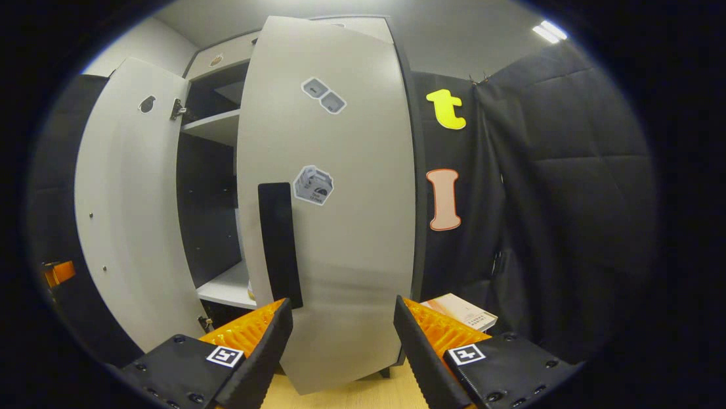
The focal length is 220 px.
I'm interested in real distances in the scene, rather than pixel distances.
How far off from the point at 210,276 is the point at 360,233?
0.453 metres

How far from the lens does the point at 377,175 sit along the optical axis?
287 mm

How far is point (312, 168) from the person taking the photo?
25.3 centimetres

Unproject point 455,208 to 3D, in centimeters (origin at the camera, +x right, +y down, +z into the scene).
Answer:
(41.7, 1.4, 88.2)

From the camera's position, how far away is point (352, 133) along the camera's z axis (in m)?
0.272

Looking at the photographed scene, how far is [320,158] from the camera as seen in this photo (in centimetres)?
25.7

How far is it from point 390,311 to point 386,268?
0.090 m

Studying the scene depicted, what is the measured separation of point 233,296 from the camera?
35.7 centimetres

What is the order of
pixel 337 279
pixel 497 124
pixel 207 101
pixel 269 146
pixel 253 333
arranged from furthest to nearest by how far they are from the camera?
pixel 497 124 → pixel 207 101 → pixel 337 279 → pixel 269 146 → pixel 253 333

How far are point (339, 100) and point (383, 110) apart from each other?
68 mm

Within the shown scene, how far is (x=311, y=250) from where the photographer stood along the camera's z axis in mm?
257

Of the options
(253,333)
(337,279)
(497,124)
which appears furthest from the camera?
(497,124)

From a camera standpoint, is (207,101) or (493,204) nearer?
(207,101)

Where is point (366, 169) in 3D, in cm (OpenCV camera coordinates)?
(0.5, -5.3, 28.1)

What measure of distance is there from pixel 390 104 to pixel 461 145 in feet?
2.490

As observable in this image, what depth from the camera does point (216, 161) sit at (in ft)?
1.625

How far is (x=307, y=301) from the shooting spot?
0.255m

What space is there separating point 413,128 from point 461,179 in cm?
69.9

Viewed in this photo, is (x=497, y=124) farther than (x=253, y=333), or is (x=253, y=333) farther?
(x=497, y=124)

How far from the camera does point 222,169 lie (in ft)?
1.743

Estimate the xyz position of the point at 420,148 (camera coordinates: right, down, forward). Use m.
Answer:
(0.090, -0.097, 0.305)

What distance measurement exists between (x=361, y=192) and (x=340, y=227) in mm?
59

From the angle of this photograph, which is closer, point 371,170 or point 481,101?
point 371,170
